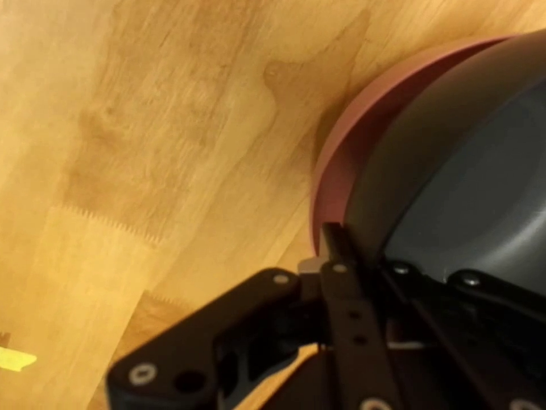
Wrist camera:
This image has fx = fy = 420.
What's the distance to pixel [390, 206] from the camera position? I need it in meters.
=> The depth is 0.126 m.
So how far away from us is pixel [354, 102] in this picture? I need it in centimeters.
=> It's roughly 20.5 cm from the lens.
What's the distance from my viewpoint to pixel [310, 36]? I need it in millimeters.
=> Close to 226 mm.
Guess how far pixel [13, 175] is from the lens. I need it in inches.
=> Pixel [13, 175] sits about 10.0 in away.
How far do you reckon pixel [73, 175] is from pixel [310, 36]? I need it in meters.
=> My estimate is 0.164 m.
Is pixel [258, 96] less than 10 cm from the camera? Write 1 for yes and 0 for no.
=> 0
